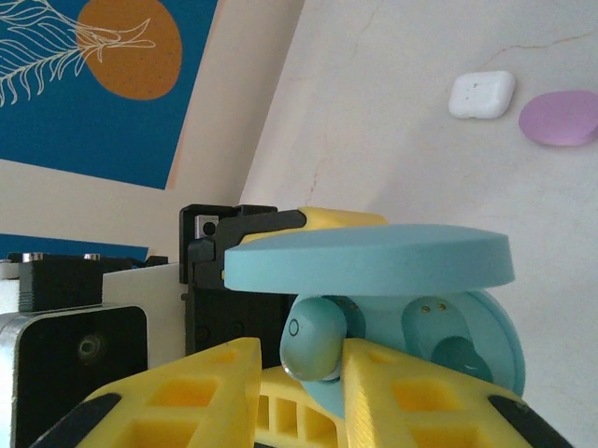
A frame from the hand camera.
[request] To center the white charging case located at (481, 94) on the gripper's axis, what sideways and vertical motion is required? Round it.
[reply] Right 17 centimetres, up 3 centimetres.
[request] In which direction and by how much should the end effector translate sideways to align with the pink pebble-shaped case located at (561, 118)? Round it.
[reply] Right 21 centimetres.
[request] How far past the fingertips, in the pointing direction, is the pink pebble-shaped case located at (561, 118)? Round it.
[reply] About 23 centimetres.
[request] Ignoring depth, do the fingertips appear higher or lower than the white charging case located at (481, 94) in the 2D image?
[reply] Lower.
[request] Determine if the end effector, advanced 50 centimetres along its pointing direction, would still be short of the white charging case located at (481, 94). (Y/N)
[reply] N.
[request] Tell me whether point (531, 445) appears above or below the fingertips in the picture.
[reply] Below.
